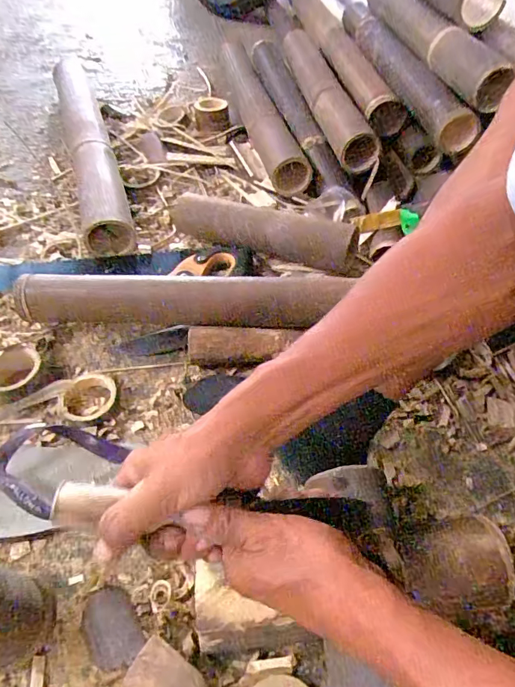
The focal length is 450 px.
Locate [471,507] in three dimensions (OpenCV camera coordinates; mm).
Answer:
(230, 177, 486)

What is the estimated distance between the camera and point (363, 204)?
753mm

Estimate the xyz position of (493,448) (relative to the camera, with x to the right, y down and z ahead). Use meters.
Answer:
(0.279, 0.124, 0.534)

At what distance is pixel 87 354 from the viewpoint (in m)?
0.598

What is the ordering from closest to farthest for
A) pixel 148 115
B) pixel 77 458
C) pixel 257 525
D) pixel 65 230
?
1. pixel 257 525
2. pixel 77 458
3. pixel 65 230
4. pixel 148 115

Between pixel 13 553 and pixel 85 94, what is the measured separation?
0.951m

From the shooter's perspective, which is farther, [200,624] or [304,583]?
[200,624]

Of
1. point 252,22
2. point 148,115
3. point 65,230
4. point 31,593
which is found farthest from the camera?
point 252,22

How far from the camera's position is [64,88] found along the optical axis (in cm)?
95.0

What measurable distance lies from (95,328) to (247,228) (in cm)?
26.7

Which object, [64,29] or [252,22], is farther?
[252,22]

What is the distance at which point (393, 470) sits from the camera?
50.9 centimetres

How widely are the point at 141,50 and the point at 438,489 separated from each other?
1221 mm

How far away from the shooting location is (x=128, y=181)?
2.745 feet

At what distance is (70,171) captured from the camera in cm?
84.7

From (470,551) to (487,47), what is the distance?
31.33 inches

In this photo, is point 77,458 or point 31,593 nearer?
point 31,593

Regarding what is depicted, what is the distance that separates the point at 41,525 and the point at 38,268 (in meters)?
0.392

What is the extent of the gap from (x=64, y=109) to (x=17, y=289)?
54.2 cm

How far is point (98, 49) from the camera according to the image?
1167 millimetres

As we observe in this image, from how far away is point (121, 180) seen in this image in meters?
0.815

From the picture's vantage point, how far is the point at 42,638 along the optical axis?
0.397 meters

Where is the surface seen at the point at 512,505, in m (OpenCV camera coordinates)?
(0.277, 0.176, 0.489)
